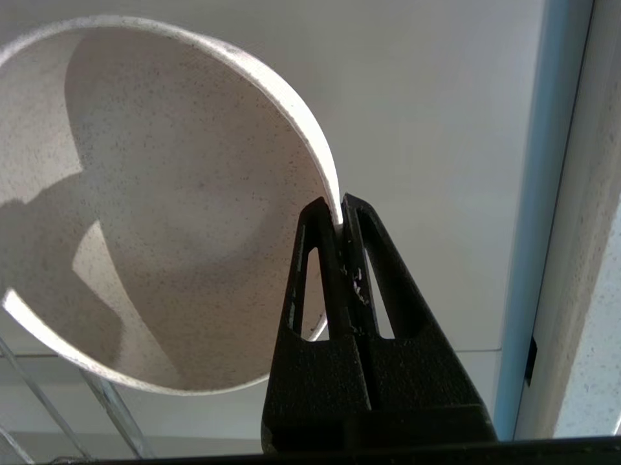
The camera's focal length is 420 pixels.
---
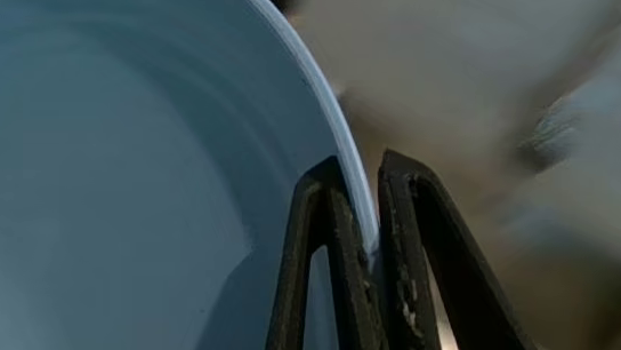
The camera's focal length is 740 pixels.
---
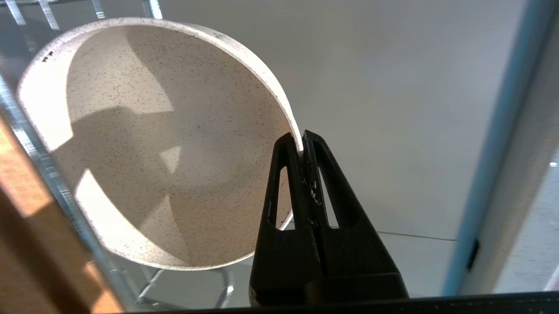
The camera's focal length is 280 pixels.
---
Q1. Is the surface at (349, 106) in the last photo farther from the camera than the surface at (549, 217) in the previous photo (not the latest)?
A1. no

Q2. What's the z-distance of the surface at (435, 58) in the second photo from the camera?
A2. ~34.8 inches

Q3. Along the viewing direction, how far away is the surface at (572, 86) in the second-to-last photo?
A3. ~34.1 inches

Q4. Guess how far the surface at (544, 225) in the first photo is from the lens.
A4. ~8.6 inches

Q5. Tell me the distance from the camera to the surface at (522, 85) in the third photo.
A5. ~7.4 inches

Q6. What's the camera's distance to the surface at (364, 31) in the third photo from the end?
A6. ~6.9 inches

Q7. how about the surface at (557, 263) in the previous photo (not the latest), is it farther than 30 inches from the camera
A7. yes

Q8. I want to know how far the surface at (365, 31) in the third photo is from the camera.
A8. ~7.6 inches

